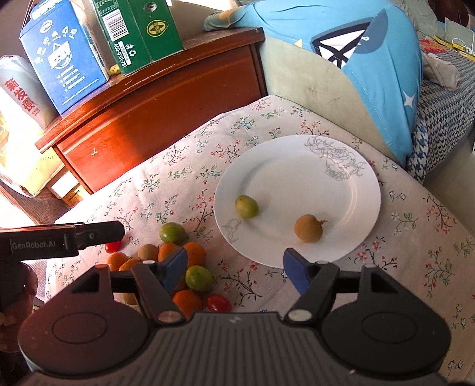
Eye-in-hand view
Prompt: If the robot turns its camera a little to the right, does the red-brown wooden cabinet at (166, 98) move toward the middle of the view?
Response: no

Prompt: Which way, right or left, should you tell someone standing behind the camera and facing the same way to turn so the white plate at (350, 178) is straight ahead?
Response: right

Prompt: Starting at the middle of the photo, does the path to the blue cloth at (371, 59) head away from or towards the left border?
Response: away from

